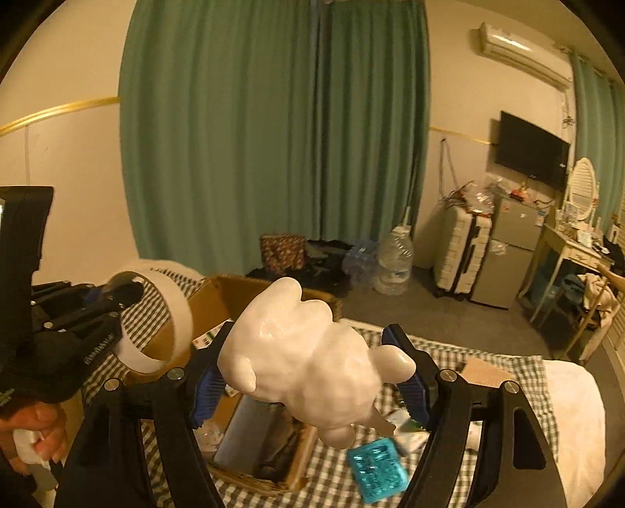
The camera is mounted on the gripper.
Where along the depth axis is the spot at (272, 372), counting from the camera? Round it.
Around 8 centimeters.
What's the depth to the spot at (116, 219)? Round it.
Around 54 centimeters.
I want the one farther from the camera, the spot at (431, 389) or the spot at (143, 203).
The spot at (143, 203).
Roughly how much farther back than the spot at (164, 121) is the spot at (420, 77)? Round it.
Around 61 centimeters.
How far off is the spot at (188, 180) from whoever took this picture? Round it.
Around 85 centimeters.
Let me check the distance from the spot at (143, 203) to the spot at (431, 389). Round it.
Around 99 centimeters.
